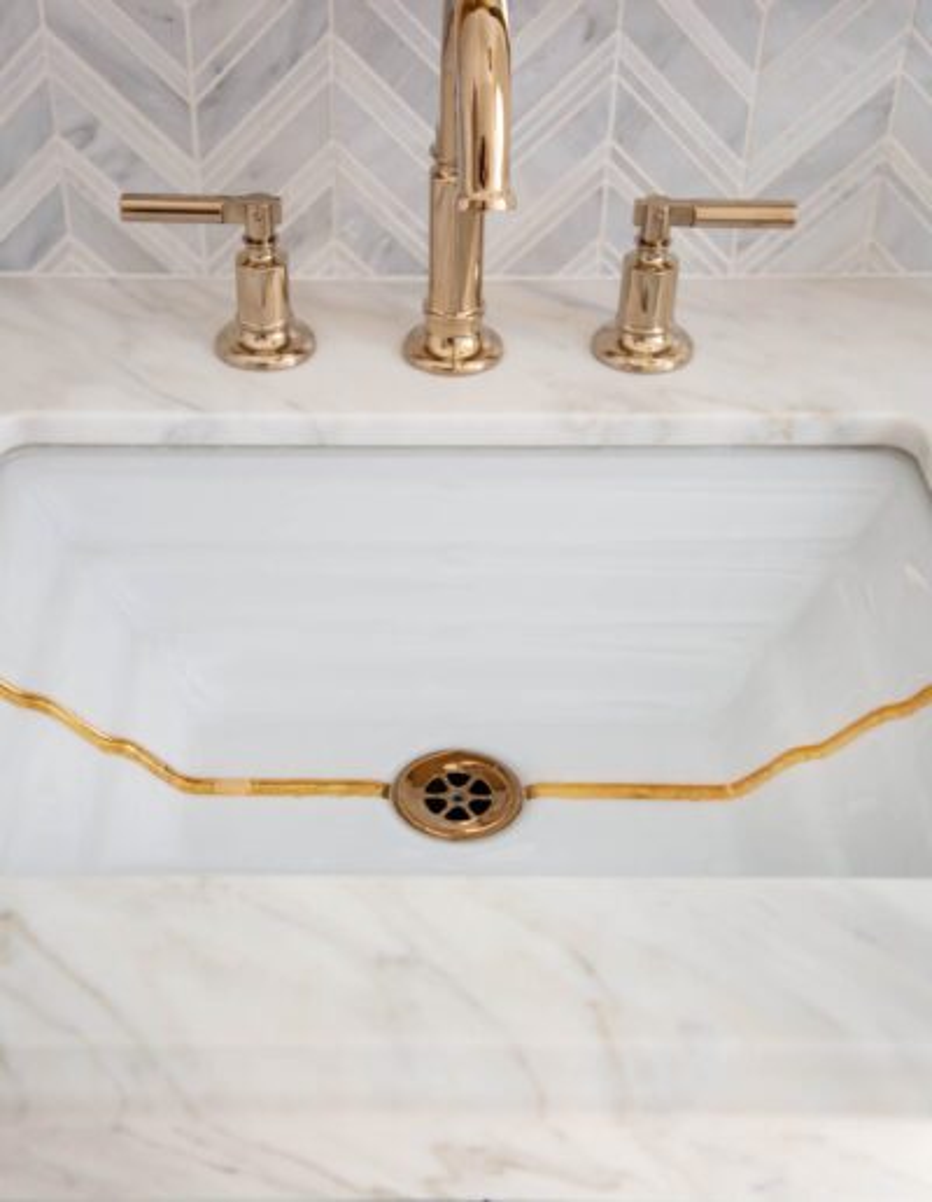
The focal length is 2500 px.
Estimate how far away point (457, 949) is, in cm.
104.9
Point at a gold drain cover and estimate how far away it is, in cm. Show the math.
Pixel: (457, 795)
Edges: (392, 790), (523, 800)
Span in the image = √((523 − 392)² + (800 − 790)²) = 131 px
Real span ≈ 6.7 cm
Distance from the camera = focal length × real span / span in the image = 2500 × 6.7 / 131 = 127.9 cm
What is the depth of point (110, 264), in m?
1.421
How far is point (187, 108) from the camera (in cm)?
136.3
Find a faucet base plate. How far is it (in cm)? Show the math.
Pixel: (453, 350)
Edges: (404, 350), (504, 352)
Span in the image = √((504 − 404)² + (352 − 350)²) = 100 px
Real span ≈ 5.4 cm
Distance from the camera = focal length × real span / span in the image = 2500 × 5.4 / 100 = 135.0 cm
